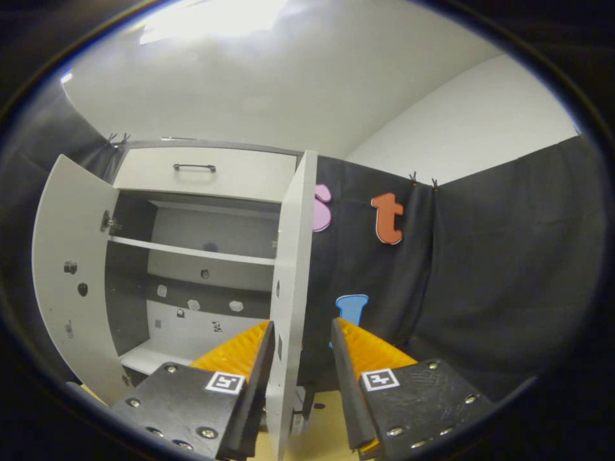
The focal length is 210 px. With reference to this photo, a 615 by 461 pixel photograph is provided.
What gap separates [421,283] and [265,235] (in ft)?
2.47

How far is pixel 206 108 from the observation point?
1.73 metres

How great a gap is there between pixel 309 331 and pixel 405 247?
600mm

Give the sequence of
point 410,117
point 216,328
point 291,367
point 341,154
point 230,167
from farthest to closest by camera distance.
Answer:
1. point 341,154
2. point 410,117
3. point 216,328
4. point 230,167
5. point 291,367

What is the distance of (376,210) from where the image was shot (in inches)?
34.92

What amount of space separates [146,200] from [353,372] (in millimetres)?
757

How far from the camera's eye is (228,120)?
2.00m

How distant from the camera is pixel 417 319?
32.07 inches

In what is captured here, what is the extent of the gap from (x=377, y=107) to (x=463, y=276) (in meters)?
2.00

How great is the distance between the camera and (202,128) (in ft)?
6.84

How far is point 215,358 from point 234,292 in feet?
2.08

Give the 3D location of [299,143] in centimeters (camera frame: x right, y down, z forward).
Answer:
(-10.0, -133.3, 255.7)

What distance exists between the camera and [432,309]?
77.2 centimetres

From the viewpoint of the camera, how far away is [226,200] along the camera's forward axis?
0.45 m

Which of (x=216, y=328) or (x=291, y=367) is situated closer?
(x=291, y=367)

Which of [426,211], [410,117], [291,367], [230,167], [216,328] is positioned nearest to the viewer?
[291,367]

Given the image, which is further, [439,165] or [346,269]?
[439,165]

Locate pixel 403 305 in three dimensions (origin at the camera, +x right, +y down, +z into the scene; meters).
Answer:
(0.440, 0.379, 0.803)

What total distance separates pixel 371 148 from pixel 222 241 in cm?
213.3

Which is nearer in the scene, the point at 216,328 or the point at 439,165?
the point at 216,328

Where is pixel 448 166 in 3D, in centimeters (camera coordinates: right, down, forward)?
(94.2, -49.1, 108.1)

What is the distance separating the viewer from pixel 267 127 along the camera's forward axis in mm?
2193

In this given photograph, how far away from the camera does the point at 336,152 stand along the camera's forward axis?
2712 millimetres
